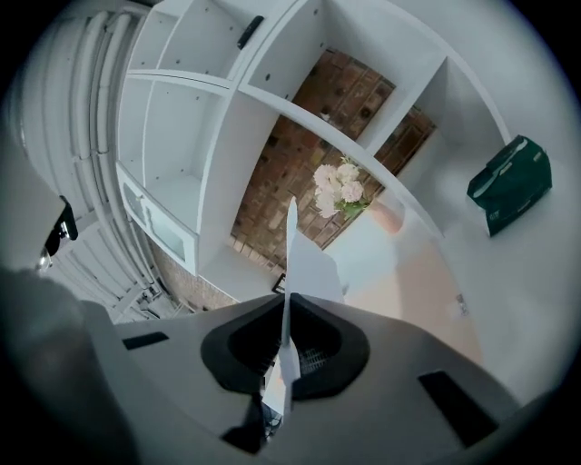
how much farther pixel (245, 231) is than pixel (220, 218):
11.2in
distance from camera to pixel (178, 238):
18.0in
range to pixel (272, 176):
22.1in
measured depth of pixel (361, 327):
2.2in
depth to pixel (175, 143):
15.6in
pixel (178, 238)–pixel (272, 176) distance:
18.3in
